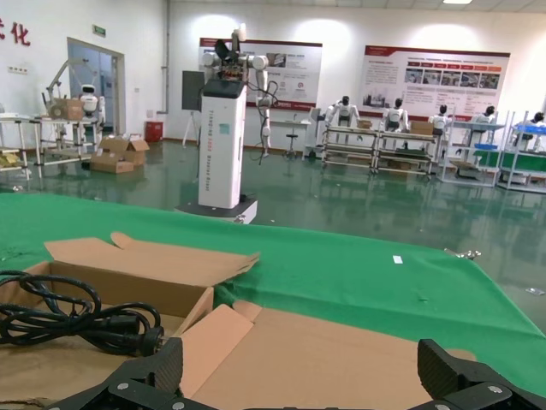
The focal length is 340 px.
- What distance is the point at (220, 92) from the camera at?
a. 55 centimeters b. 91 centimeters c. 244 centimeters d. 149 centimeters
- c. 244 centimeters
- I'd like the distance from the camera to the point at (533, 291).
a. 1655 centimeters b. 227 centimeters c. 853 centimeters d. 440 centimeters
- b. 227 centimeters
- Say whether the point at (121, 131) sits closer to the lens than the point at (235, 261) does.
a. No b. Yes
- a. No
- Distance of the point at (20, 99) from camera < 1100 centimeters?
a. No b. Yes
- b. Yes
